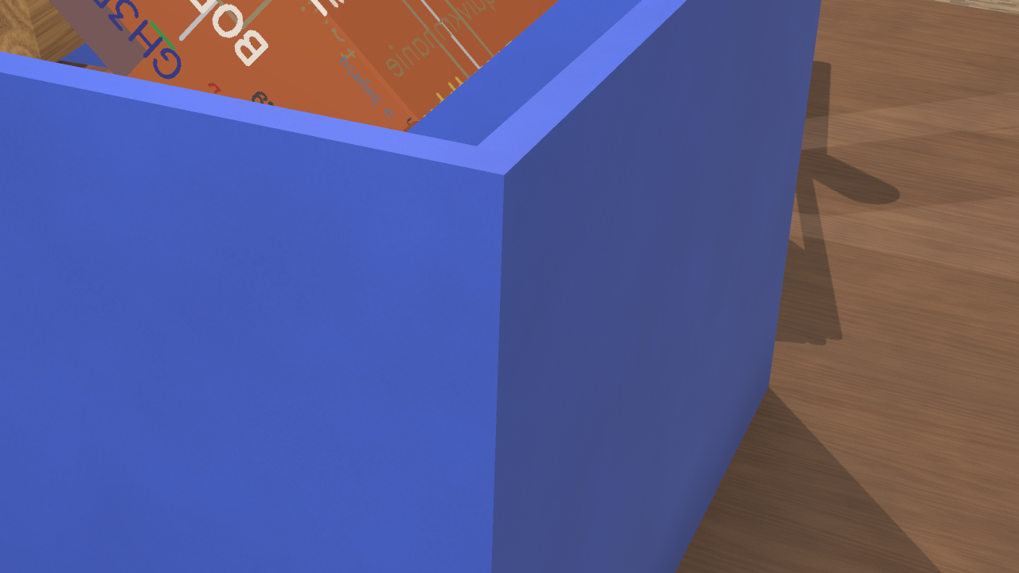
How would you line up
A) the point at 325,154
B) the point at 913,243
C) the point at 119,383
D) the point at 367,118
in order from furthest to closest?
1. the point at 913,243
2. the point at 367,118
3. the point at 119,383
4. the point at 325,154

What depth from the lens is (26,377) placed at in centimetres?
34.9

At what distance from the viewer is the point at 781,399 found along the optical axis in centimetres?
61.5

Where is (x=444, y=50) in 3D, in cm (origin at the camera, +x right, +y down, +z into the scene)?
(-1.7, -6.0, 38.0)

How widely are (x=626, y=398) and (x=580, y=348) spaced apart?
0.055 metres

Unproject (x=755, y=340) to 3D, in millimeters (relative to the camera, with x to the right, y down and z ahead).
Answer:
(93, 20, 567)

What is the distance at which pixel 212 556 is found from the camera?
351 mm

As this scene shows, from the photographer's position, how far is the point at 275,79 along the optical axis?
0.369 m

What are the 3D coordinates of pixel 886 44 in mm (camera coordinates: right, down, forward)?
(254, -163, 1005)

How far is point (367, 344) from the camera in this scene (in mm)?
304

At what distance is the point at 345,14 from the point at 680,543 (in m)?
0.239

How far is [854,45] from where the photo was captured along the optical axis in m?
1.000

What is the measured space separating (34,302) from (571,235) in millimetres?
123

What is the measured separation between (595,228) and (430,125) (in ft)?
0.966

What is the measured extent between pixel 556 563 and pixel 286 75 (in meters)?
0.137

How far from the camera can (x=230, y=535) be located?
13.61 inches

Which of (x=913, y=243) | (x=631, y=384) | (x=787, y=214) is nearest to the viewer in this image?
(x=631, y=384)

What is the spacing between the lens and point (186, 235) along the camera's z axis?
0.310 meters

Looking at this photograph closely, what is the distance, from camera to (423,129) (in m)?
0.623

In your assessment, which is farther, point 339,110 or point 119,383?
point 339,110

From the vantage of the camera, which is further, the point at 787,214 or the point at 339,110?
the point at 787,214

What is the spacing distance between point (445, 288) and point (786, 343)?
390 millimetres
